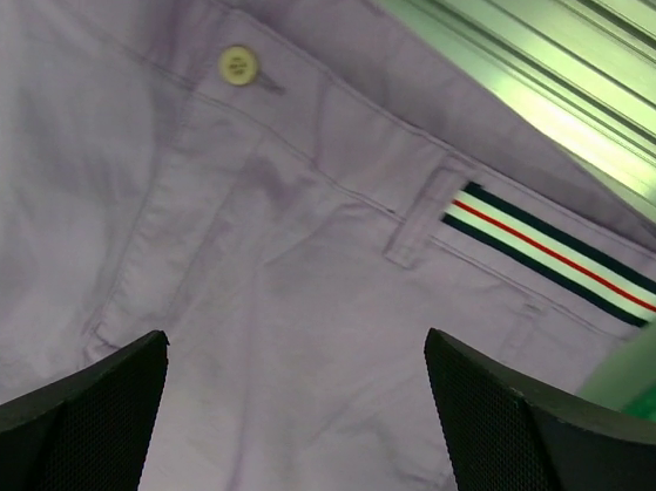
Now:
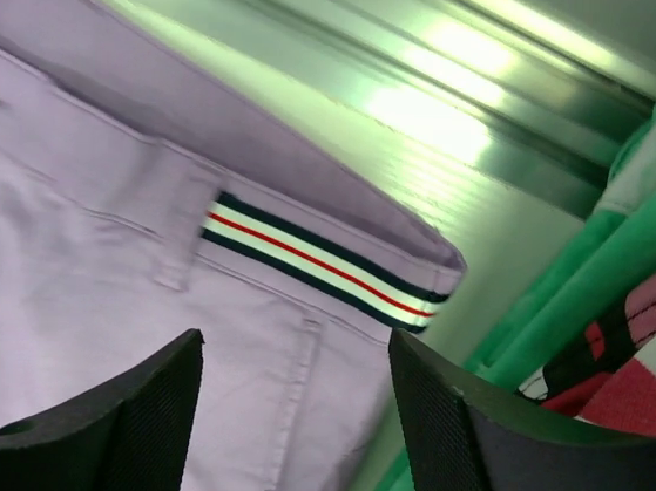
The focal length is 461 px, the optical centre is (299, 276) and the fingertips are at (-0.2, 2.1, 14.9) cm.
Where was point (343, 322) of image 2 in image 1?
[567, 311]
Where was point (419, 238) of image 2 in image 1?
[649, 238]
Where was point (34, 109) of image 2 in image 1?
[311, 96]
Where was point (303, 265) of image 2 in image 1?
[537, 255]
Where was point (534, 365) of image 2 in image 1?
out of view
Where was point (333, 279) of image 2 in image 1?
[566, 270]
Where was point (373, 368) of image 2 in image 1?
[588, 356]
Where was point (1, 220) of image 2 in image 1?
[256, 192]
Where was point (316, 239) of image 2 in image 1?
[556, 233]
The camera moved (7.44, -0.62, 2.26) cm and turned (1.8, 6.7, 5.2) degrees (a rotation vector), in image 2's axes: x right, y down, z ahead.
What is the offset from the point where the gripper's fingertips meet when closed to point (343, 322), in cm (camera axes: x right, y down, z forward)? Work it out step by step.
Same point in image 1: (567, 311)
Lens distortion: small
Corrected for the turn = (567, 311) rotated by (-1.8, -6.7, -5.2) degrees = (502, 302)
Disparity in x = 502 - 343 = 159 px
Pixels from centre = 502 - 299 = 203 px
Depth = (focal length * move right - pixels from centre * move ahead) / disparity = (461 * 7.44 - 203 * 2.26) / 159 = (3429.84 - 458.78) / 159 = 2971.06 / 159 = 18.7 cm
Right of the camera = (x - centre x) * depth / focal length = (343 - 299) * 18.7 / 461 = 1.8 cm
Down from the camera = (y - centre y) * depth / focal length = (322 - 276) * 18.7 / 461 = 1.9 cm
Offset = (right, down, depth) - fingertips = (1.8, 1.9, 18.7) - (-0.2, 2.1, 14.9) = (2.0, -0.2, 3.8) cm
Is that point where the fingertips would close? no
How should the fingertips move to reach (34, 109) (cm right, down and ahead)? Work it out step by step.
Same point in image 1: (311, 96)
Lens distortion: small
Corrected for the turn = (311, 96) rotated by (-1.8, -6.7, -5.2) degrees = (242, 114)
Disparity in x = 242 - 34 = 208 px
Pixels from centre = 242 - 299 = -57 px
Depth = (focal length * move right - pixels from centre * move ahead) / disparity = (461 * 7.44 - (-57) * 2.26) / 208 = (3429.84 - (-128.82)) / 208 = 3558.66 / 208 = 17.1 cm
Right of the camera: about -10.0 cm
Down from the camera: about -6.3 cm
Offset = (right, down, depth) - fingertips = (-10.0, -6.3, 17.1) - (-0.2, 2.1, 14.9) = (-9.8, -8.4, 2.2) cm
Is that point where the fingertips would close? no
